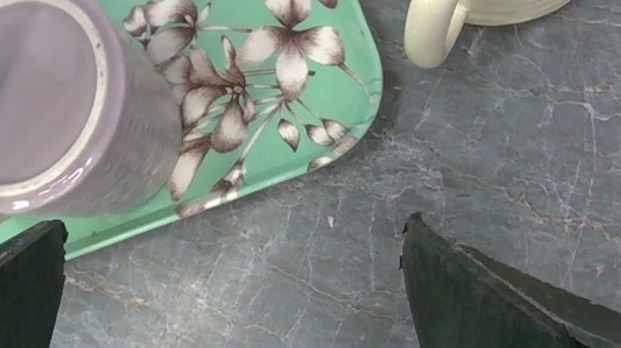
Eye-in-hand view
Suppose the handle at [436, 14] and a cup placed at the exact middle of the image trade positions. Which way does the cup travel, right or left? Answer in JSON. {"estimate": "right"}
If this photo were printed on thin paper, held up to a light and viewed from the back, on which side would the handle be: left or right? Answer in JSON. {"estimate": "left"}
